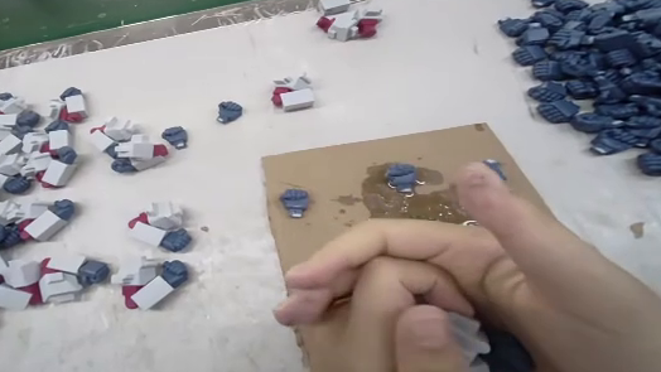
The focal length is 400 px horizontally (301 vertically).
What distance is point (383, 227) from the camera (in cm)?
16.0

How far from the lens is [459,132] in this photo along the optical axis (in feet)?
1.00

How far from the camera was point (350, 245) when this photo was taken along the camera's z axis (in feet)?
0.51

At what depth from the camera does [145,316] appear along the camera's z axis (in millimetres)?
250

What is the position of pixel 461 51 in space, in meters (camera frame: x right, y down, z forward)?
(0.099, -0.143, 0.338)

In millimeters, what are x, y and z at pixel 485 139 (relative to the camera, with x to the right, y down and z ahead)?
(98, -44, 304)

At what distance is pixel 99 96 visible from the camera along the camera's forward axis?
0.31m

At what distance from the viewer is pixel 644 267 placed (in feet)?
0.93

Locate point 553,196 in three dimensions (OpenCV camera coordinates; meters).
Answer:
(0.126, 0.004, 0.294)

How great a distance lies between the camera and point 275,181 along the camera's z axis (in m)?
0.28

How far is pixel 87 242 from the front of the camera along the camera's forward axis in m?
0.27

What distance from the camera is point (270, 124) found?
30.7 cm

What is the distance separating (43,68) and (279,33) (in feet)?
0.79
